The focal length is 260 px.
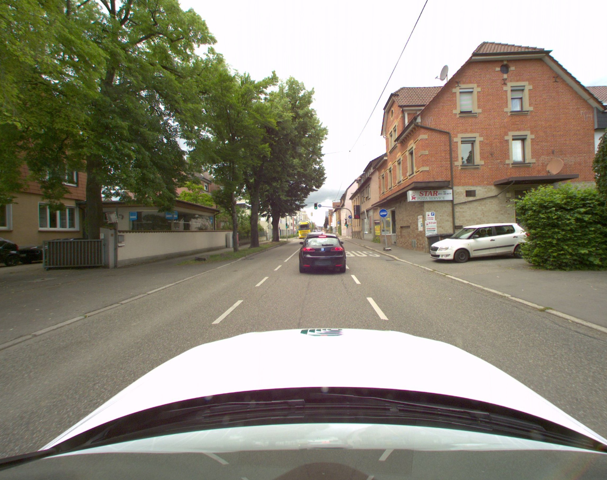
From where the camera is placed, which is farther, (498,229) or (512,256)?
(498,229)

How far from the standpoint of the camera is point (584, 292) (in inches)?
206

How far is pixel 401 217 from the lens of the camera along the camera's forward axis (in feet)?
60.9

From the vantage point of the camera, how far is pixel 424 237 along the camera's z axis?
14.5 m

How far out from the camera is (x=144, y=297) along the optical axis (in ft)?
24.0

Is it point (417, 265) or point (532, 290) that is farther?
point (417, 265)

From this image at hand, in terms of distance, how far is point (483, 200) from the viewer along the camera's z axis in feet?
46.6

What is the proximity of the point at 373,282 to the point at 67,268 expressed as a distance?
13693mm

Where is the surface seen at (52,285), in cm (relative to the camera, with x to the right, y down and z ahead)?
(-827, 146, 904)

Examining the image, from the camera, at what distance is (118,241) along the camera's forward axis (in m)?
12.9

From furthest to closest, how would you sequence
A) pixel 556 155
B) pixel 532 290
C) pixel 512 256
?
1. pixel 556 155
2. pixel 512 256
3. pixel 532 290

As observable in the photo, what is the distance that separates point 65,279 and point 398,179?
1944cm

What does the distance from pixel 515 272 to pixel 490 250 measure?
9.21ft

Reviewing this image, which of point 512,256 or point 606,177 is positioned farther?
point 512,256

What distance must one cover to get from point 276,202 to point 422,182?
20701 millimetres

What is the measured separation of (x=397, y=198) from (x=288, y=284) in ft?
44.8

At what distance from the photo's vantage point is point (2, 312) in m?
6.02

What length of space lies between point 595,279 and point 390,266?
591 cm

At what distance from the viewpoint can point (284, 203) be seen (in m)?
35.5

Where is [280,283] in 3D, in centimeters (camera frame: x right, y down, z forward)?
(-65, 130, 786)

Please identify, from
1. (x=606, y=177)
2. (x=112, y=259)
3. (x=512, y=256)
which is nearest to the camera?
(x=606, y=177)

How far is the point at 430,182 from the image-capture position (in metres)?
13.6

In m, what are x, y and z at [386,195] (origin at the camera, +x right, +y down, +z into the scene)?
(7.55, -3.99, 22.48)
